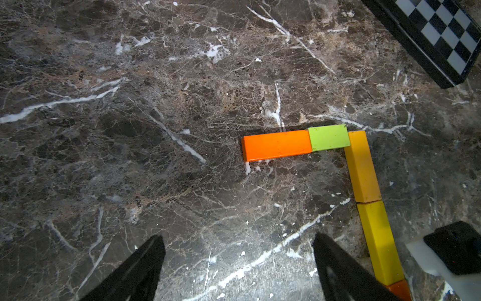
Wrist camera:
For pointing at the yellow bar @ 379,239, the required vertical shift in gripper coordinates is down.
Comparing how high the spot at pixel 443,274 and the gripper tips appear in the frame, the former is lower.
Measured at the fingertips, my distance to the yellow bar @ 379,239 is 22.6cm.
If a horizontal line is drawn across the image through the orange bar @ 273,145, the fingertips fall below it.
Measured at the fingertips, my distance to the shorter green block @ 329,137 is 19.2cm.
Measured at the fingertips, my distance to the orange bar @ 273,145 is 13.3cm.
